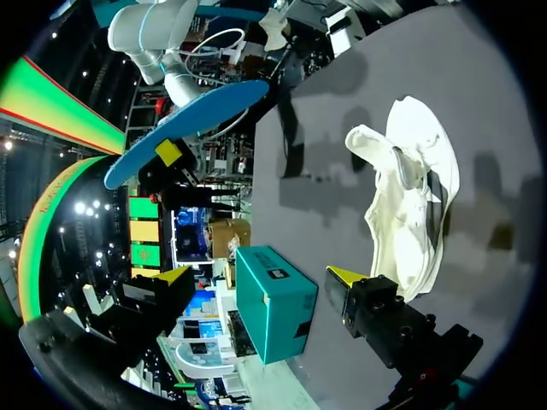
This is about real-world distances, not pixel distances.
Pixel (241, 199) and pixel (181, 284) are 395.3 cm apart.
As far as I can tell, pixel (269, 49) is 167.3 cm from the camera.
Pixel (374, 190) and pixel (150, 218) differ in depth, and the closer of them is pixel (374, 190).
